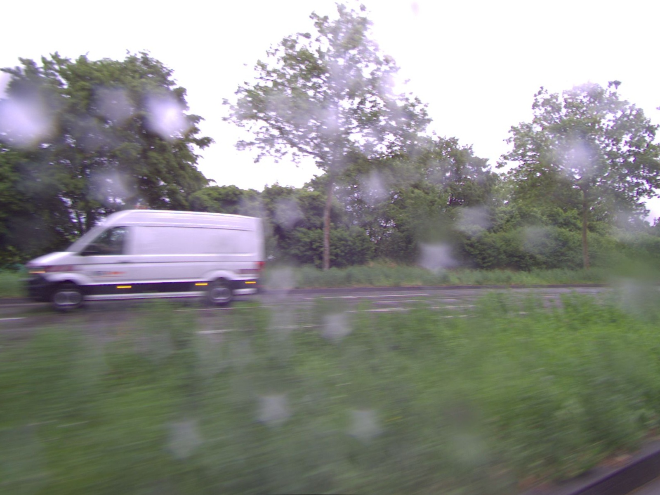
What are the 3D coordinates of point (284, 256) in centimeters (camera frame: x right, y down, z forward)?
(-135, 27, 1193)

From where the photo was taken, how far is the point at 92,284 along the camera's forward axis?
9815 mm

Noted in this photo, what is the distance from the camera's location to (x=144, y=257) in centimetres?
1028

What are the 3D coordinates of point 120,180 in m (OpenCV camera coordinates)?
(-10.98, -3.36, 20.94)

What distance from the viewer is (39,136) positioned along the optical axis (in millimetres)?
19440

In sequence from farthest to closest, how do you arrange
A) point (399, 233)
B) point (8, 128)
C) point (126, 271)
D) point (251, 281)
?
point (399, 233) → point (8, 128) → point (251, 281) → point (126, 271)

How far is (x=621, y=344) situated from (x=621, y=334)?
0.92 feet

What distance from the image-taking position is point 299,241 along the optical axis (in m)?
25.3

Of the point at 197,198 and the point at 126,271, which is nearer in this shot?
the point at 126,271

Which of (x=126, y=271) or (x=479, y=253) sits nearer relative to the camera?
(x=126, y=271)

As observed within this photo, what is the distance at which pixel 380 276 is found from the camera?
57.3 ft

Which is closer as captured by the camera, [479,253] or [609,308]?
[609,308]

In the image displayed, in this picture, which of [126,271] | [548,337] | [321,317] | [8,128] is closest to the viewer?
[321,317]

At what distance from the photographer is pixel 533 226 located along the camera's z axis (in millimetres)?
34495

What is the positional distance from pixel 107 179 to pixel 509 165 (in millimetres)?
22582

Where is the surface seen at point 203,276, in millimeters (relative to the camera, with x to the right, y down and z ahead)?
(-3466, 785, 11050)

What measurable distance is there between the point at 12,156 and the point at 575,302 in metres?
23.0

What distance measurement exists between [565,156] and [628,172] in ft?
15.7

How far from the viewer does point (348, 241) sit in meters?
25.9

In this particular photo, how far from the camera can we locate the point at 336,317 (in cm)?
519

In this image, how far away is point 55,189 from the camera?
18.8m

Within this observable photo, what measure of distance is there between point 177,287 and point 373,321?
683 centimetres

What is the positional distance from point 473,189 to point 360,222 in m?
11.6
